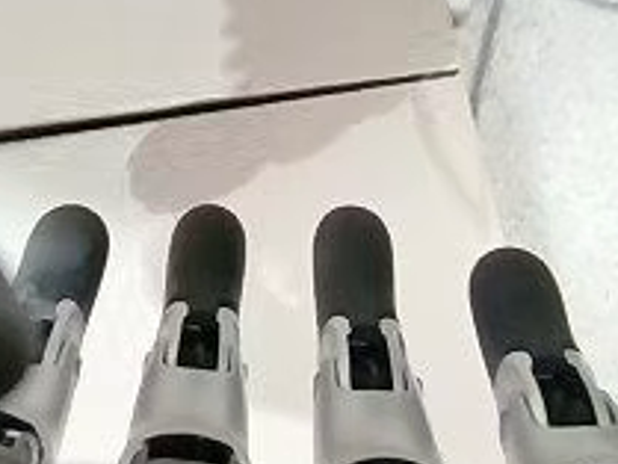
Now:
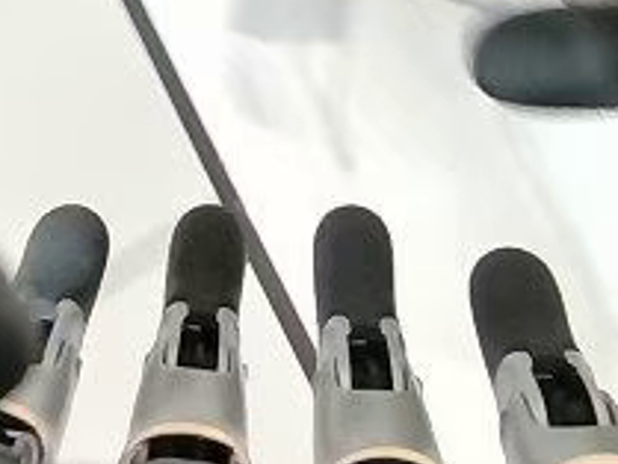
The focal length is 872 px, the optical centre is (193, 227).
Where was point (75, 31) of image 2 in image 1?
out of view
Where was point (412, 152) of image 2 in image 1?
out of view
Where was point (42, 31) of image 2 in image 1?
out of view
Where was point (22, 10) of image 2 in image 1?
out of view
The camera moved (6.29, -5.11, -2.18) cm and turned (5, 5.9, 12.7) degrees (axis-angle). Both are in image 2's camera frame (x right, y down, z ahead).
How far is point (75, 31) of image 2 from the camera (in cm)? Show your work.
In image 1: out of view, so can't triangulate
Depth ≈ 46.5 cm
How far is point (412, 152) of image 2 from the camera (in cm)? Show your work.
In image 1: out of view, so can't triangulate
Depth ≈ 56.0 cm
